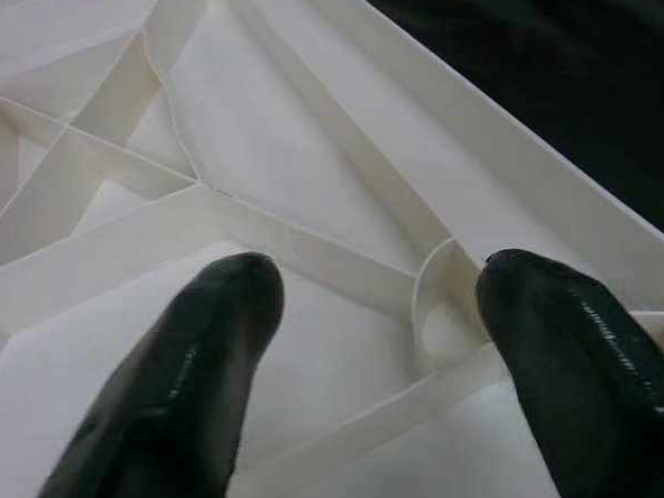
From the viewpoint, the surface at (120, 194) is farther than the surface at (583, 349) by approximately 12.9 cm.
The range from the camera to the surface at (260, 73) is 22.6 cm.
The front-to-back separation from the surface at (325, 284) back to the surface at (84, 219) is 3.5 cm.
The estimated depth of the surface at (331, 245) from the camera is 13.9 cm.
